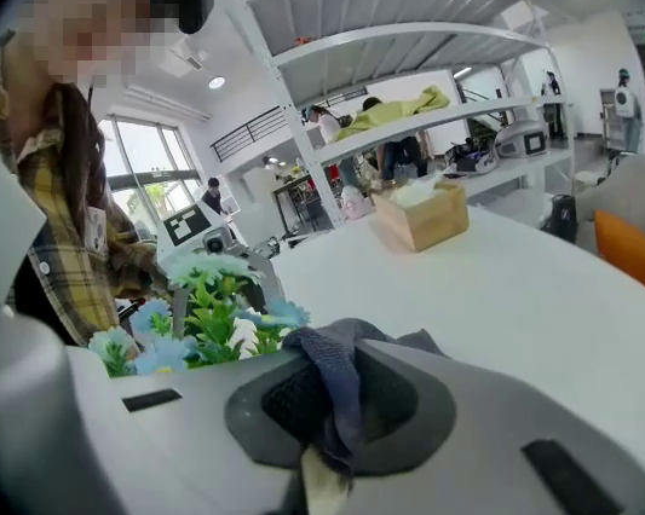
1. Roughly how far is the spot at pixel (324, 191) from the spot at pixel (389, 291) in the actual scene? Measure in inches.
22.0 inches
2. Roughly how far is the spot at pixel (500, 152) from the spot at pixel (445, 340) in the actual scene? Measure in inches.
64.5 inches
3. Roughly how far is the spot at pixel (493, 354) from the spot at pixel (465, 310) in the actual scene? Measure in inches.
2.4 inches
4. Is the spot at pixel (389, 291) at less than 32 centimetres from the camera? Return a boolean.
True
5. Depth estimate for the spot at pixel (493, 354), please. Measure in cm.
11.4 centimetres
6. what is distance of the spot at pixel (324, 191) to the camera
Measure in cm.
70.6 centimetres
